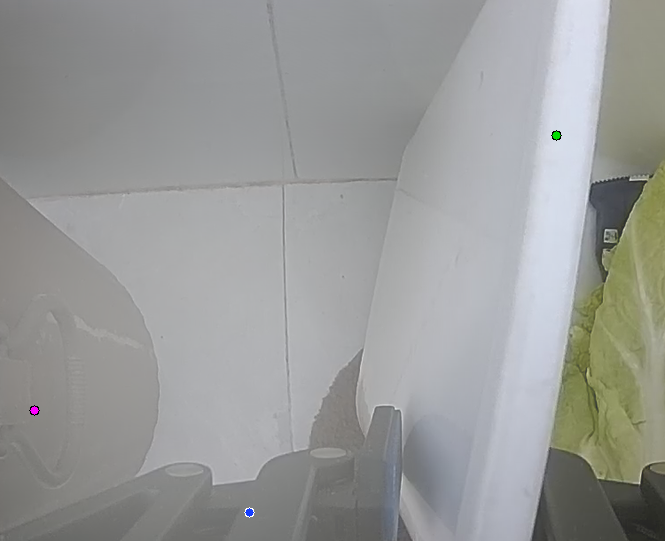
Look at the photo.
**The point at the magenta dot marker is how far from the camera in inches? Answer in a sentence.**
The scene depth at the point at the magenta dot marker is 7.0 inches.

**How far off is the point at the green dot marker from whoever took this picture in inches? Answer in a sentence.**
The point at the green dot marker has a depth from the camera of 2.9 inches.

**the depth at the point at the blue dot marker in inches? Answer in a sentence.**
The depth of the point at the blue dot marker is 3.1 inches.

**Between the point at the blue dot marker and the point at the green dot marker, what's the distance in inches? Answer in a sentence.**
The vector from the point at the blue dot marker to the point at the green dot marker has a length of 2.4 inches.

